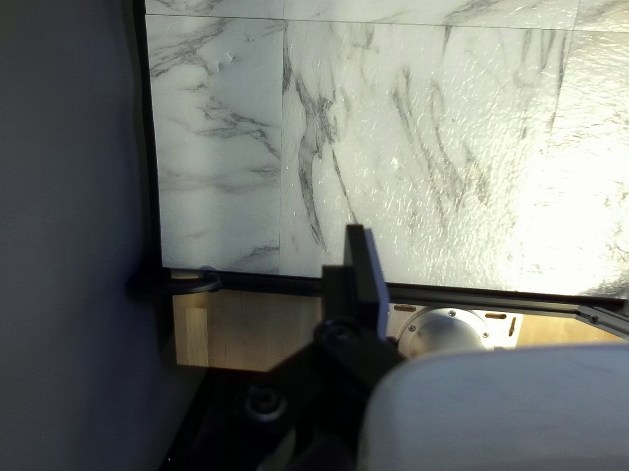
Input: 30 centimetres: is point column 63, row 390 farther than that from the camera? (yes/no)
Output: yes
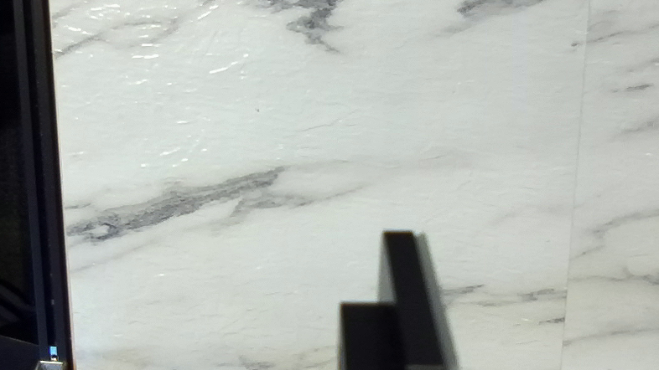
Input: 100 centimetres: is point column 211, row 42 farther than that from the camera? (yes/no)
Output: no
